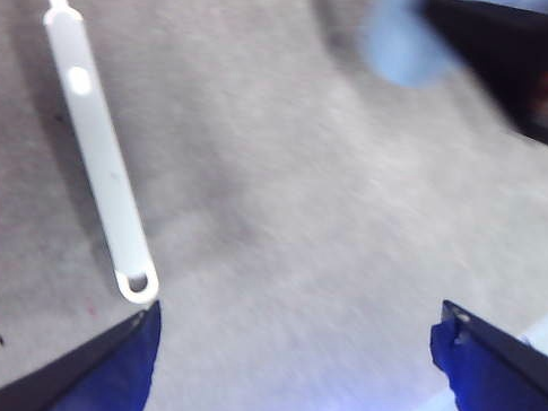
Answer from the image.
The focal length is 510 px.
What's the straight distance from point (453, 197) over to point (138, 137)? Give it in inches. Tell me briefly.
About 8.8 inches apart.

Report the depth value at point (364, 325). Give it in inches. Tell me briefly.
12.6 inches.

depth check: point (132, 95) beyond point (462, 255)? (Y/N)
N

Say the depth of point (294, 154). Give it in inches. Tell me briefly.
Its depth is about 13.2 inches.

